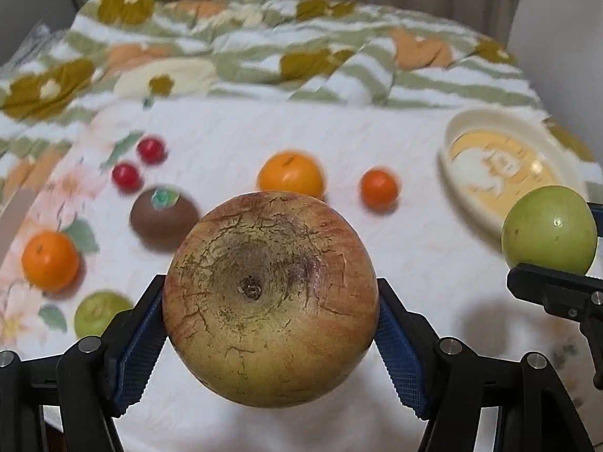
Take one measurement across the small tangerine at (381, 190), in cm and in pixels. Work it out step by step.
Physical span: about 3.7 cm
Edge pixels: (358, 190), (400, 190)
Apparent span = 400 - 358 = 42 px
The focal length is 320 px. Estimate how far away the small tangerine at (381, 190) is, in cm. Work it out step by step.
Depth = focal length * physical span / apparent span = 320 * 3.7 / 42 = 28.2 cm
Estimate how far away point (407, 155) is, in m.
0.33
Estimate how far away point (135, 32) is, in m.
0.90
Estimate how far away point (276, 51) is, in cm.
80.1
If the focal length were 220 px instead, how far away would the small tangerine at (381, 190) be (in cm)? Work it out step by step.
Depth = focal length * physical span / apparent span = 220 * 3.7 / 42 = 19.4 cm
